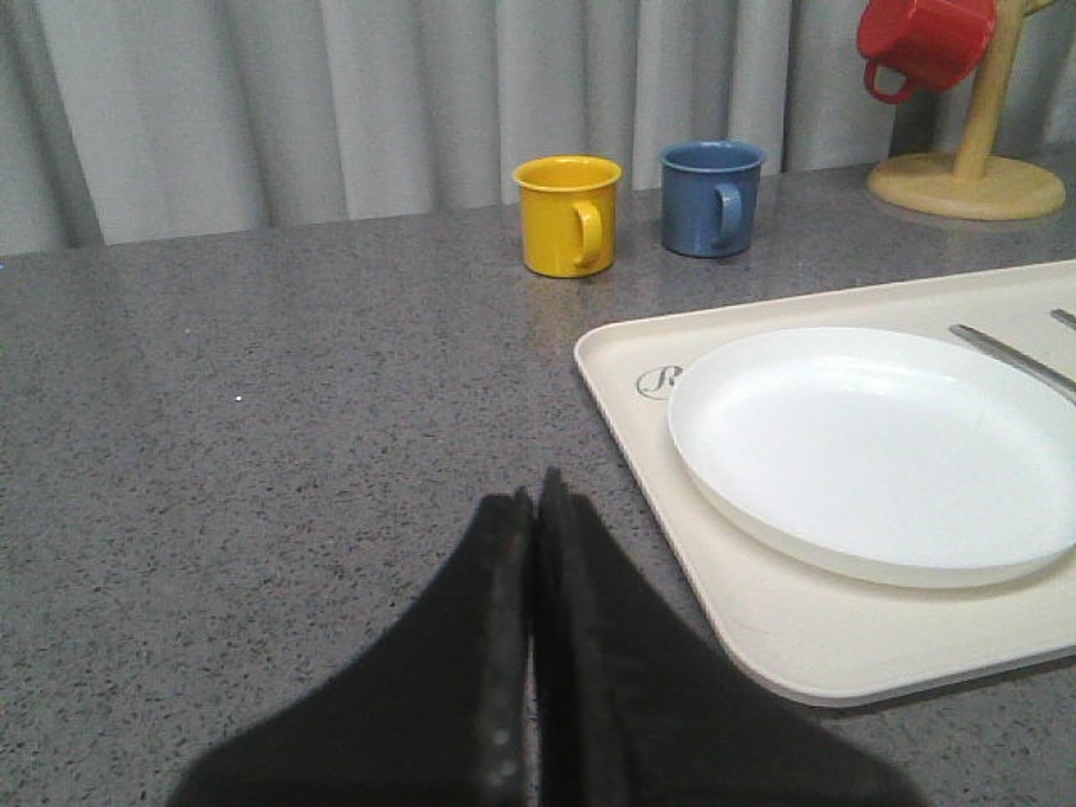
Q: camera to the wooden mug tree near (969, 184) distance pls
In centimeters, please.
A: 70.1
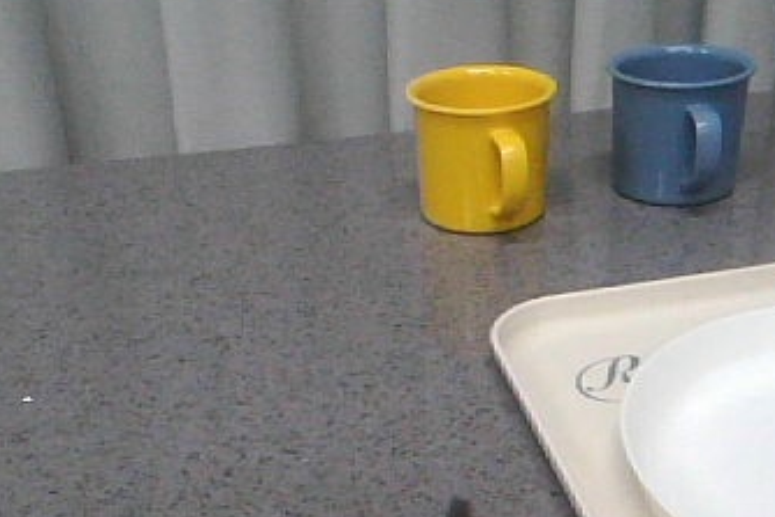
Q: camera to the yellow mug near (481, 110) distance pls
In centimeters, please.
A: 55.0
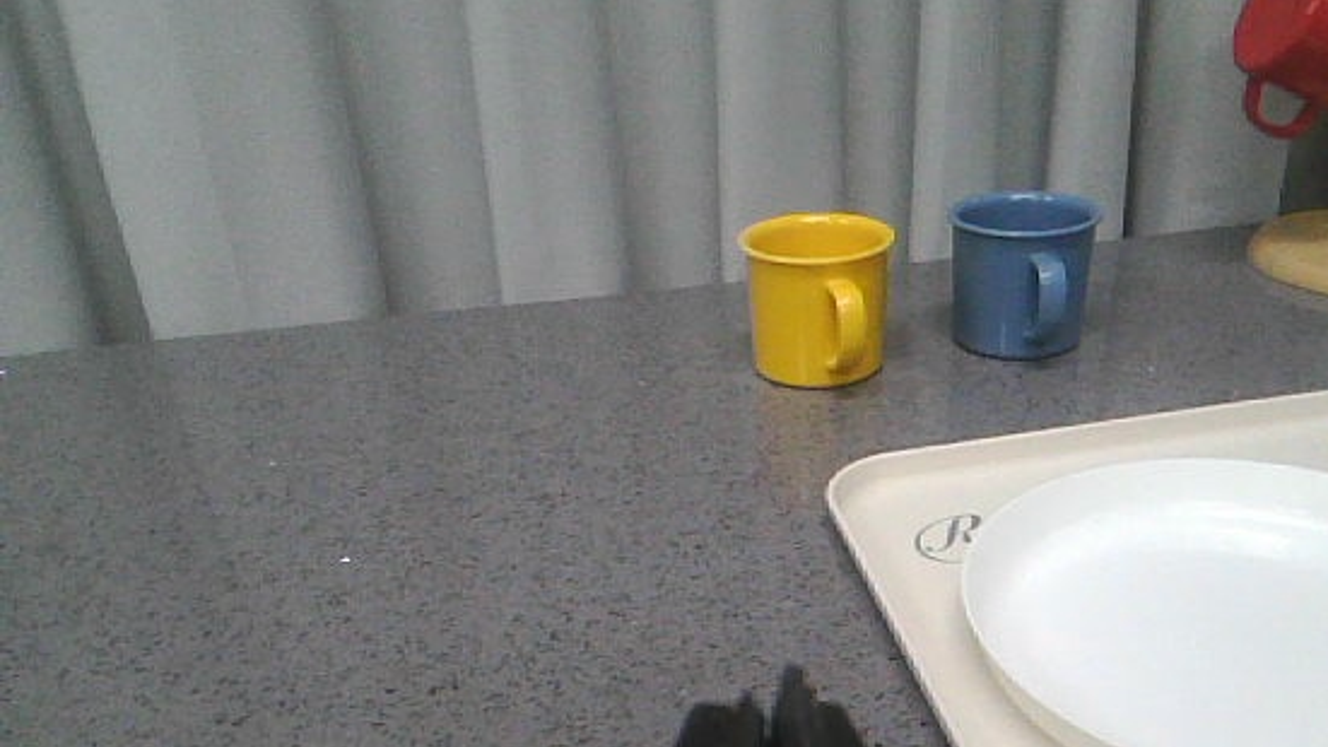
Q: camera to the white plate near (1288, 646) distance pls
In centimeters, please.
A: 38.4
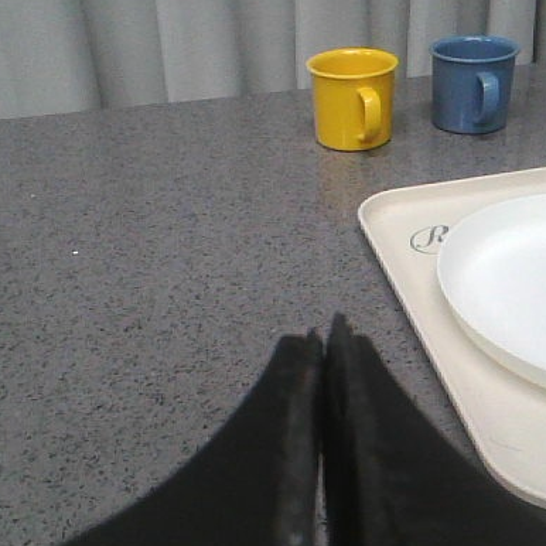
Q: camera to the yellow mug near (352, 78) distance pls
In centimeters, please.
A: 55.1
